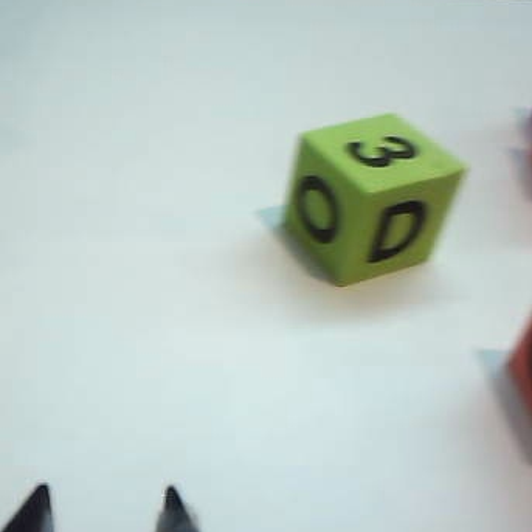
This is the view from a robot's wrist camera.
The green block located at <373, 183> is approximately 0.068 meters in width.
The range from the camera to the green block located at <373, 183> is 0.274 meters.
